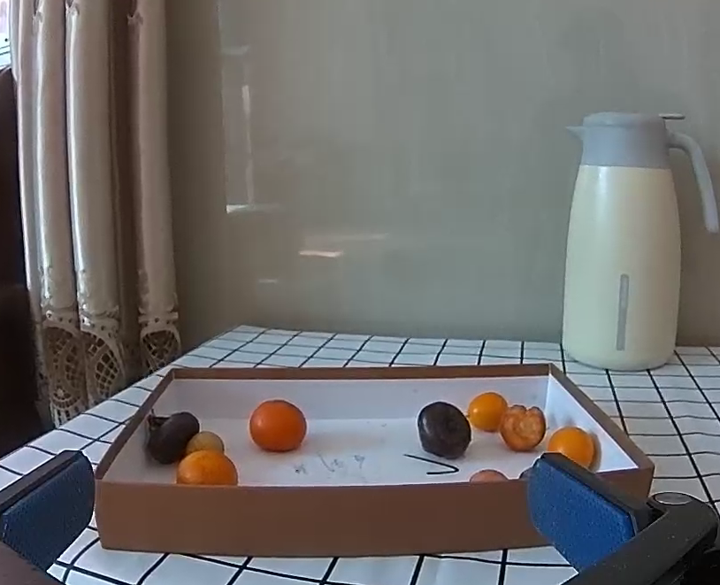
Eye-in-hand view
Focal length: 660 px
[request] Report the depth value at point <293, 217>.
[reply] approximately 88 cm
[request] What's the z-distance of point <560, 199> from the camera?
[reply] approximately 79 cm
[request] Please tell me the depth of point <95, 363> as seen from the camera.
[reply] approximately 82 cm
